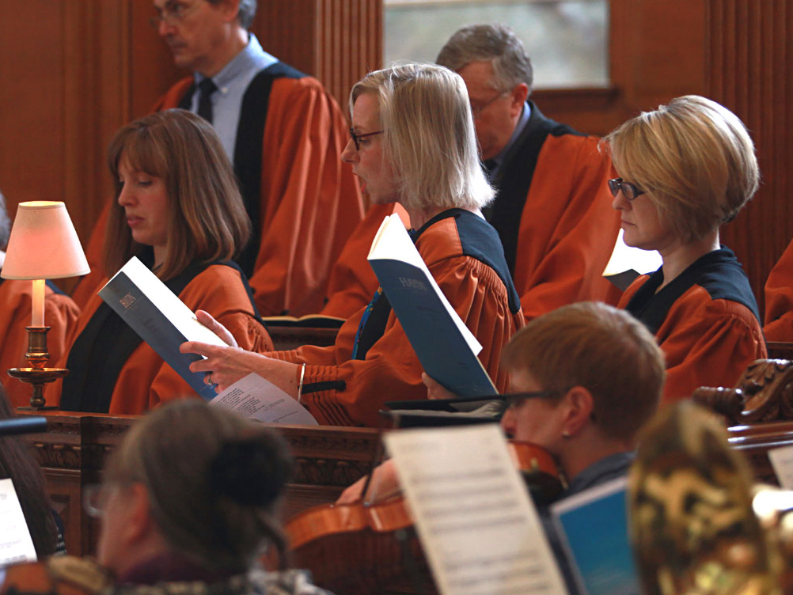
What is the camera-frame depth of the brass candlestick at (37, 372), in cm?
639.5
